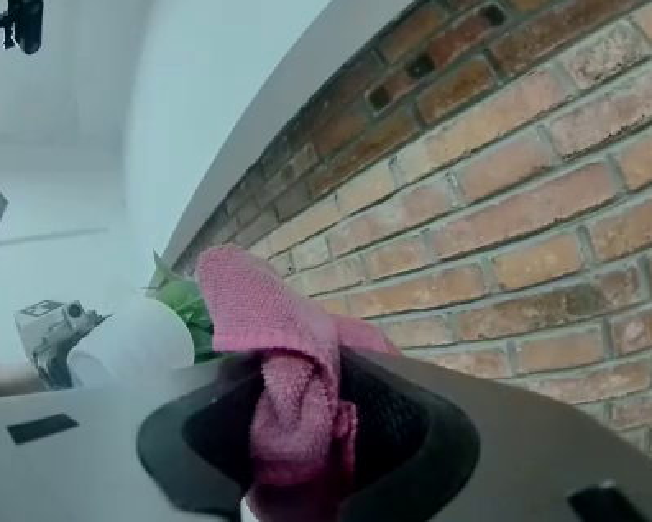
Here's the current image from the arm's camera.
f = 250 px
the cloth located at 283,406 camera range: 8 cm
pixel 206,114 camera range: 44 cm
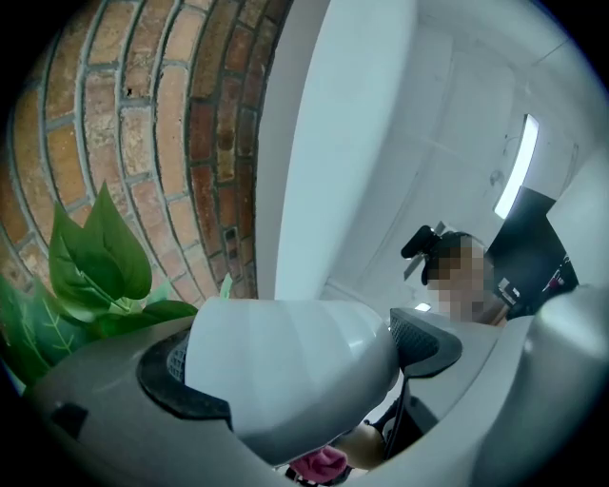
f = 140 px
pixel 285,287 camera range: 63 cm
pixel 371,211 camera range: 186 cm
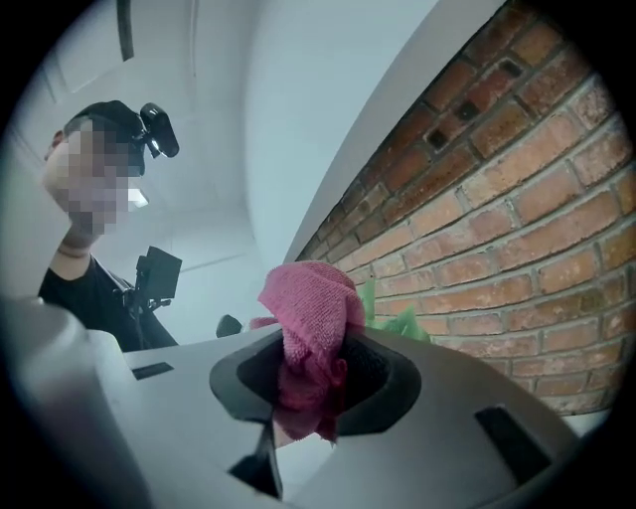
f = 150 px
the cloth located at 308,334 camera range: 7 cm
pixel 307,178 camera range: 38 cm
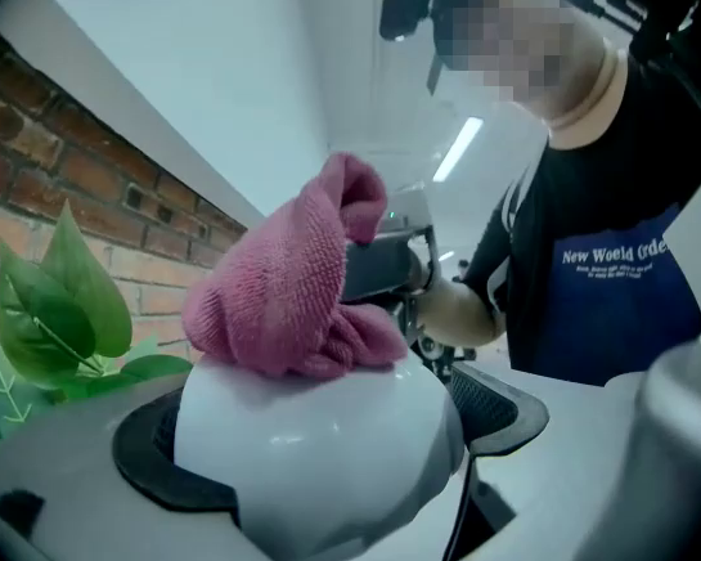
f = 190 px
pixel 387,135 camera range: 206 cm
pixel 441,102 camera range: 141 cm
